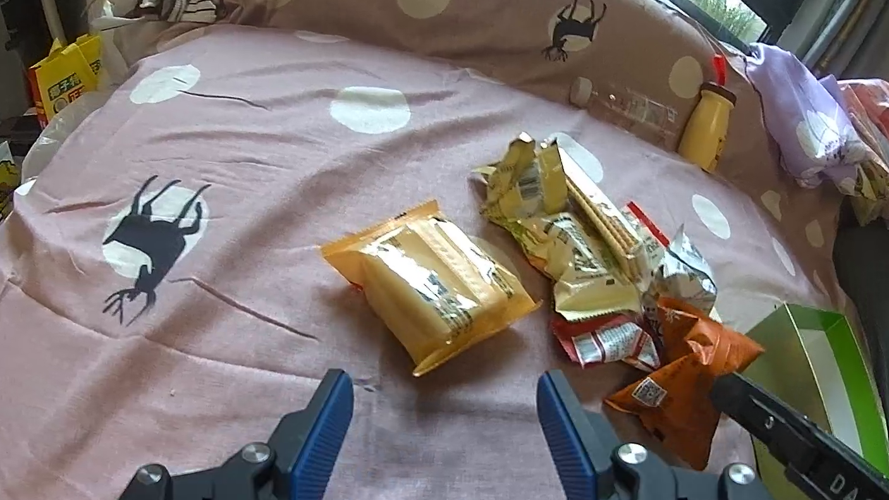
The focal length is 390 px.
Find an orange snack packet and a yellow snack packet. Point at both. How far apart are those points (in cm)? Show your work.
Orange snack packet: at (672, 404), depth: about 18.0 cm
Yellow snack packet: at (437, 290), depth: about 18.3 cm
Gap in the image plane: about 14.2 cm
Depth gap = 18.3 - 18.0 = 0.3 cm
Total distance = sqrt(gap in the image plane^2 + depth gap^2) = sqrt(14.2^2 + 0.3^2) = 14.2 cm
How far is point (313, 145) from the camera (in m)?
0.249
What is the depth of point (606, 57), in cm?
43.4
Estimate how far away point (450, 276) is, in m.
0.190
